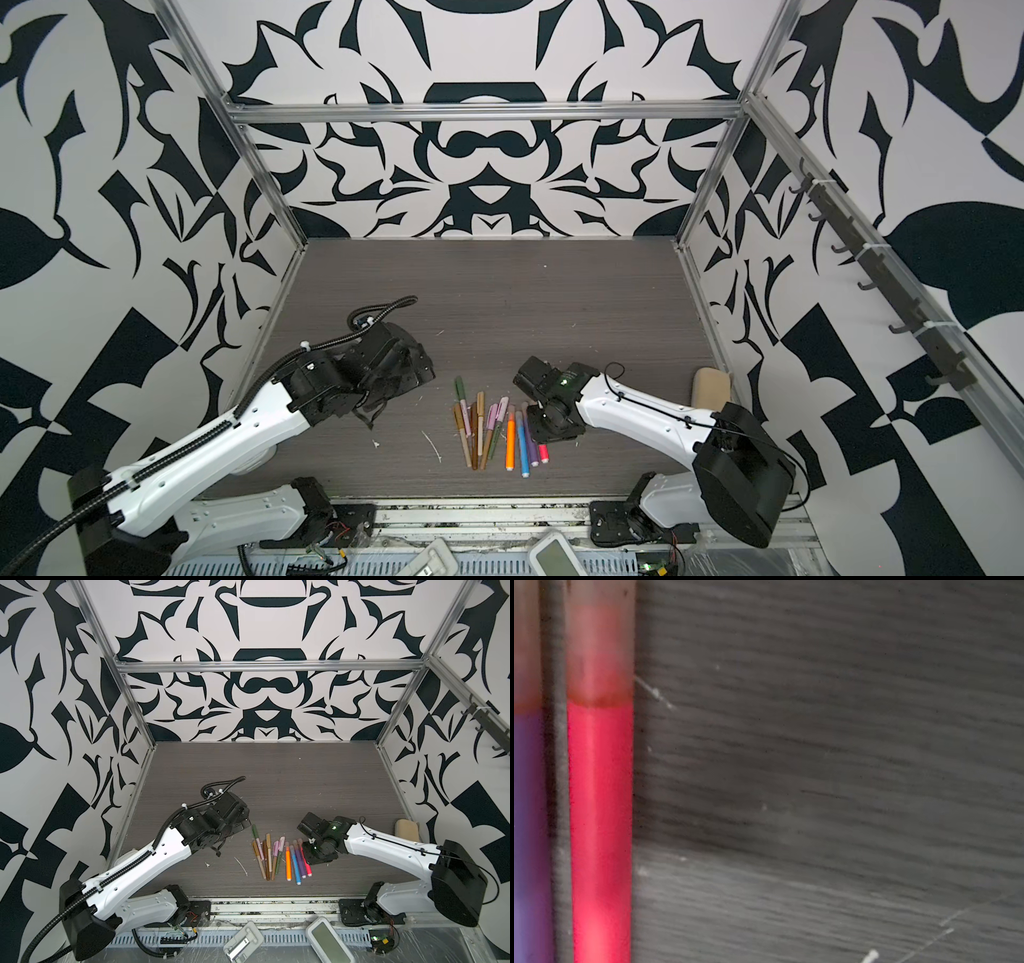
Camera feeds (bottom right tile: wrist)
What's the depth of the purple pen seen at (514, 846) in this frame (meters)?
In camera coordinates, the purple pen seen at (514, 846) has a depth of 0.106 m.

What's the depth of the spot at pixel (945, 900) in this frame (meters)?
In camera coordinates, the spot at pixel (945, 900) has a depth of 0.145 m.

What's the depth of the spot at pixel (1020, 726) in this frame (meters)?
In camera coordinates, the spot at pixel (1020, 726) has a depth of 0.129 m.

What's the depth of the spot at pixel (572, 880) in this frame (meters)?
In camera coordinates, the spot at pixel (572, 880) has a depth of 0.115 m.

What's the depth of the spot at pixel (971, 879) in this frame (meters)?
In camera coordinates, the spot at pixel (971, 879) has a depth of 0.143 m.

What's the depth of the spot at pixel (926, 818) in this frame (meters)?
In camera coordinates, the spot at pixel (926, 818) has a depth of 0.135 m.

